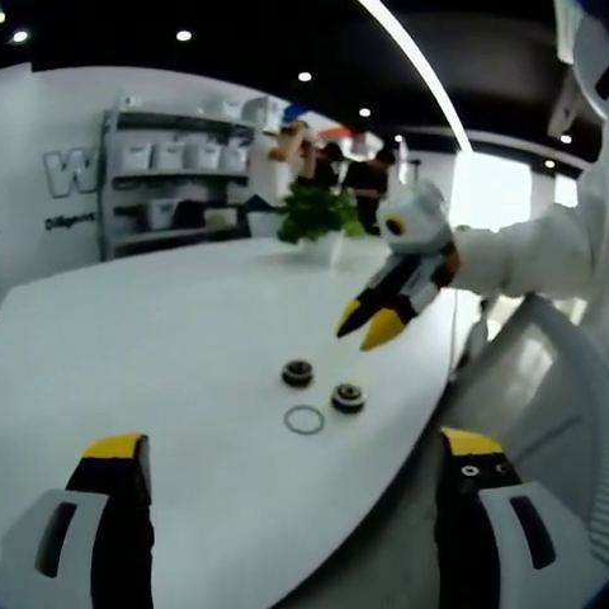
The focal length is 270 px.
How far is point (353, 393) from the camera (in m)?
0.309
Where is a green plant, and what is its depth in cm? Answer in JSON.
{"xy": [316, 212], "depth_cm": 89.2}
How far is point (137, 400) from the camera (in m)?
0.293
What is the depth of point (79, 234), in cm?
187.0
